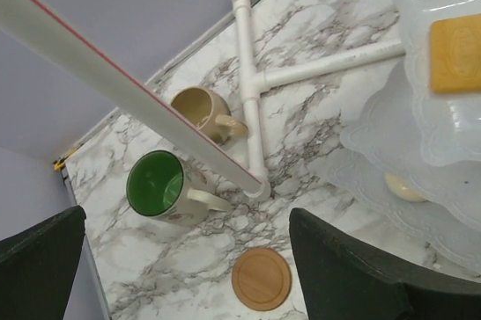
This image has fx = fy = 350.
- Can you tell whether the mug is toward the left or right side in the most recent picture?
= left
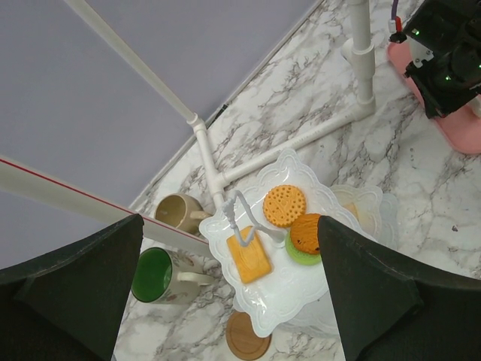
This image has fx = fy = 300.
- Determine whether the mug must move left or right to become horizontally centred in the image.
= right
